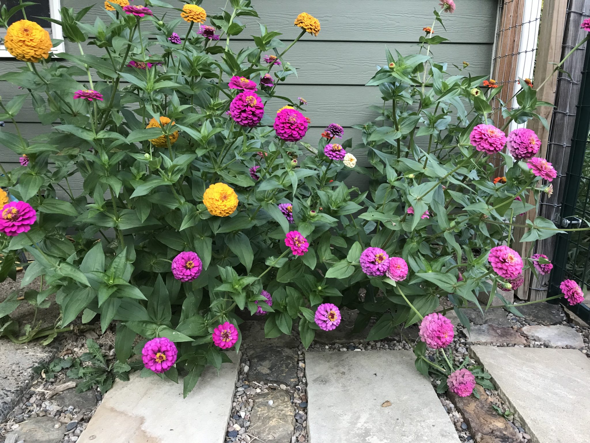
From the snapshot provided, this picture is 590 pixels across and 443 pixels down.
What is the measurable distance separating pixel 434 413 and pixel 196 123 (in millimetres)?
1484

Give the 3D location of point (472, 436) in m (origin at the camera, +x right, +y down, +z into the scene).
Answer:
(0.62, 0.74, 1.42)

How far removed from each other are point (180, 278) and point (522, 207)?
129 cm

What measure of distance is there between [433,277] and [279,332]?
63 cm

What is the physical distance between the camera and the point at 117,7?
1324 mm

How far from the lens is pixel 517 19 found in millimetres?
2195

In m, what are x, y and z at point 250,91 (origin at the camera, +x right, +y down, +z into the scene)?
(-0.14, -0.40, 1.27)

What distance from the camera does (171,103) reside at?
149 cm

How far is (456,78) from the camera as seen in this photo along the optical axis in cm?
176

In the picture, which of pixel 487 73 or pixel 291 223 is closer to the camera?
pixel 291 223

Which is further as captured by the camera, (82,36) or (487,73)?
(487,73)

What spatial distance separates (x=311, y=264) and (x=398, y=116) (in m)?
1.12

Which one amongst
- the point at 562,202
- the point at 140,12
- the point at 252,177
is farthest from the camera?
the point at 562,202

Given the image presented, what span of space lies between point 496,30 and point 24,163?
2.56 m

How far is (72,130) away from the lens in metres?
1.28

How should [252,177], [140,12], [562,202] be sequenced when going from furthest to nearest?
1. [562,202]
2. [252,177]
3. [140,12]

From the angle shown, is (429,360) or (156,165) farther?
(429,360)

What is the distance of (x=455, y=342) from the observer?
1.92 metres

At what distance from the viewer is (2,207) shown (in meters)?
1.20

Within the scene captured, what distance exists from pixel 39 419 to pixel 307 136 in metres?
1.94

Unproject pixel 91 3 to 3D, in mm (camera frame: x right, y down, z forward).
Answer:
(-1152, -1228, 2311)

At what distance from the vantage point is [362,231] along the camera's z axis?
1.71 meters

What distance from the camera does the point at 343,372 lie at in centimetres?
167
